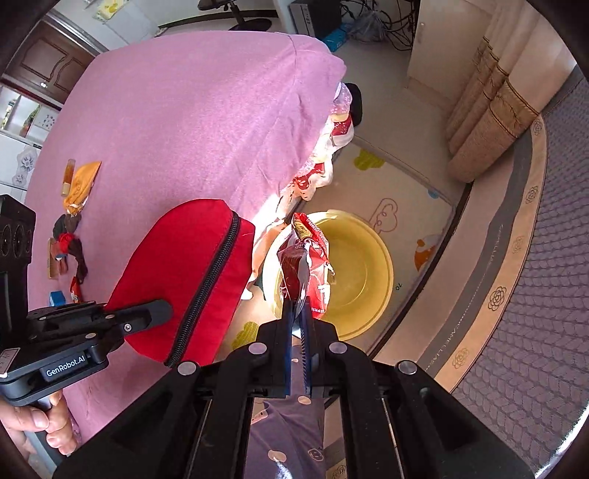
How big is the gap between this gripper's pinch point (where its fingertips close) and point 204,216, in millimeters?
96

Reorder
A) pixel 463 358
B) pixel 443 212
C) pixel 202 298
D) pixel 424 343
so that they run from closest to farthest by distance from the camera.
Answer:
pixel 202 298, pixel 463 358, pixel 424 343, pixel 443 212

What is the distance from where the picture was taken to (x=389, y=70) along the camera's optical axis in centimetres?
75.5

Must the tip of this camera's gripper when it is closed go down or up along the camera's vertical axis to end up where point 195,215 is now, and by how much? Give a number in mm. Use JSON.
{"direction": "up", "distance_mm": 60}

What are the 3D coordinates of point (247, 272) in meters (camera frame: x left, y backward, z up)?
(0.037, -0.181, -0.021)

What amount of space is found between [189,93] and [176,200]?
197 millimetres

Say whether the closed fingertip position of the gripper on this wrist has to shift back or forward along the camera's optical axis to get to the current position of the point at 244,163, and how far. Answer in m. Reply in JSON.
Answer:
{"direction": "forward", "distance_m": 0.181}

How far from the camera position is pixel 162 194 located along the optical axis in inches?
11.11

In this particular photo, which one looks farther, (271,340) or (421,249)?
(421,249)

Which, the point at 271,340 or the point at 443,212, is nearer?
the point at 271,340

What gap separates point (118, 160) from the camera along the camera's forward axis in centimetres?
32.4

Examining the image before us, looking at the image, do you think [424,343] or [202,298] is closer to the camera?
[202,298]

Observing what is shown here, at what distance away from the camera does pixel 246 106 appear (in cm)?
27.5

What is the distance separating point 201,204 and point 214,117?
195 millimetres

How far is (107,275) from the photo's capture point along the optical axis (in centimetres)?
30.5

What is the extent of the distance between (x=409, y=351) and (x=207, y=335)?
18.51 inches

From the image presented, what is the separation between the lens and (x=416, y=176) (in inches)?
27.59

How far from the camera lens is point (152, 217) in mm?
285

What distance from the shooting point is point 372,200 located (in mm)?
728

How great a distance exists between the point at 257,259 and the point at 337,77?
48.3 centimetres

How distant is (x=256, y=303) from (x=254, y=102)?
0.657 m

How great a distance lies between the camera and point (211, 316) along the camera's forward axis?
16.1cm

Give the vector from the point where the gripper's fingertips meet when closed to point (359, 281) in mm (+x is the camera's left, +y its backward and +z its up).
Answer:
(-204, -550, -71)

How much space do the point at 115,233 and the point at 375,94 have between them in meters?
1.020

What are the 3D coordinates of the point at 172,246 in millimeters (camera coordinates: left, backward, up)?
(87, -147, 1)

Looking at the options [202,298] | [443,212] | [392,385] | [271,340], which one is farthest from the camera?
[443,212]

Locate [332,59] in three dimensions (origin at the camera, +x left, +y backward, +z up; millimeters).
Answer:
(-71, -300, 340)
